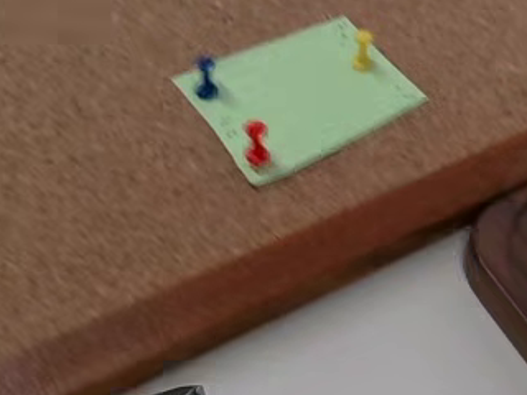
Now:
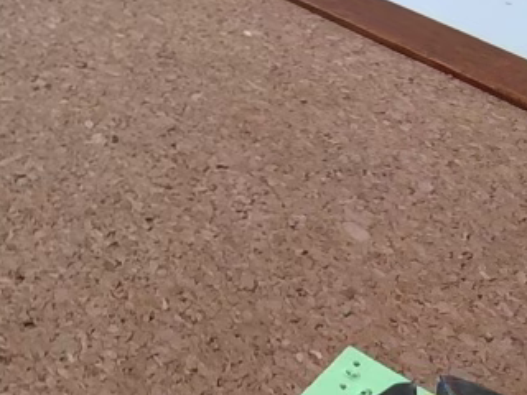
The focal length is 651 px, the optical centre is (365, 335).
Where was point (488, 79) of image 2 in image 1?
out of view
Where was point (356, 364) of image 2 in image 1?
[344, 25]
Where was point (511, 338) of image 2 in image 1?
[420, 40]
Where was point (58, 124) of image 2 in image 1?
out of view
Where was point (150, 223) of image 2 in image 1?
out of view
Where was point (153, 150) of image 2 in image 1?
out of view
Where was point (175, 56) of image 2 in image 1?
out of view
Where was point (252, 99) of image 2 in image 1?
out of view
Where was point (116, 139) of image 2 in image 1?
out of view
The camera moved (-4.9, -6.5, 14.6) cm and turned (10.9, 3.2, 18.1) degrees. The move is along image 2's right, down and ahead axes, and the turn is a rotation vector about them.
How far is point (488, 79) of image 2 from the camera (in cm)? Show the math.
Match in image 1: out of view, so can't triangulate
Depth by eye: about 17.1 cm
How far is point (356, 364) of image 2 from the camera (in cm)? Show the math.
Match in image 1: (344, 25)
Lens distortion: small
Corrected for the turn = (344, 25) rotated by (-10.9, -3.2, -18.1) degrees = (239, 188)
Disparity in y = 188 - 364 = -176 px
Pixels from centre = 188 - 335 = -147 px
Depth = (focal length * move down - pixels from centre * move ahead) / disparity = (651 * (-6.5) - (-147) * 14.6) / (-176) = (-4231.5 - (-2146.2)) / (-176) = -2085.3 / (-176) = 11.8 cm
